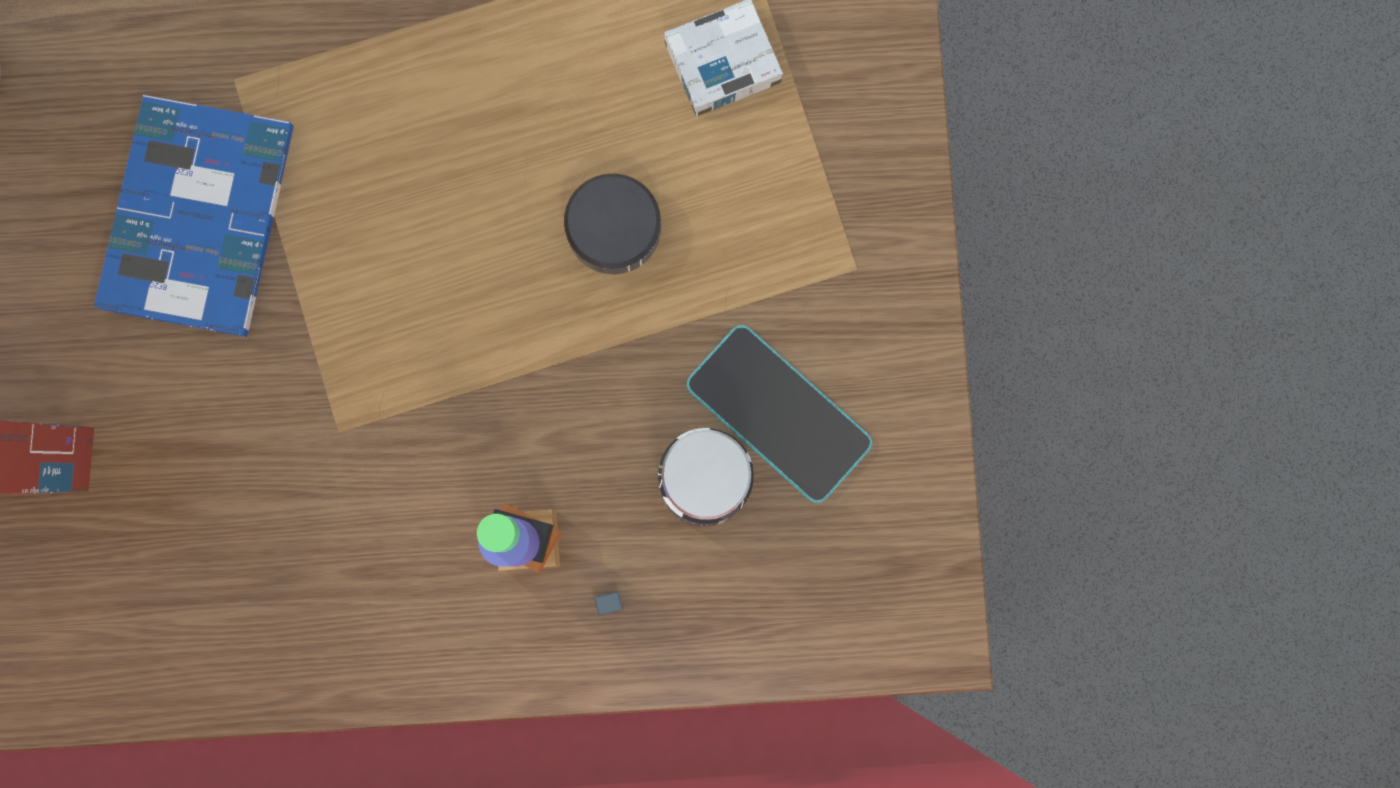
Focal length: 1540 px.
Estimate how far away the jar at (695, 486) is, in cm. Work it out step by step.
Physical span: about 7.8 cm
Edge pixels: (671, 511), (739, 442)
Span in the image = sqrt((739 - 671)^2 + (511 - 442)^2) = 97 px
Depth = focal length * physical span / span in the image = 1540 * 7.8 / 97 = 123.8 cm
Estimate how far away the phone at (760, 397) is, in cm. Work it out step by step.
Physical span: about 16.0 cm
Edge pixels: (711, 353), (847, 474)
Span in the image = sqrt((847 - 711)^2 + (474 - 353)^2) = 182 px
Depth = focal length * physical span / span in the image = 1540 * 16.0 / 182 = 135.4 cm
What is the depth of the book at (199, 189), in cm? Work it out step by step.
Physical span: about 19.6 cm
Edge pixels: (170, 322), (217, 108)
Span in the image = sqrt((217 - 170)^2 + (322 - 108)^2) = 219 px
Depth = focal length * physical span / span in the image = 1540 * 19.6 / 219 = 137.8 cm
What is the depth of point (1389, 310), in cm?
220.8
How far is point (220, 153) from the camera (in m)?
1.372
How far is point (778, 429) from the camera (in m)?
1.357
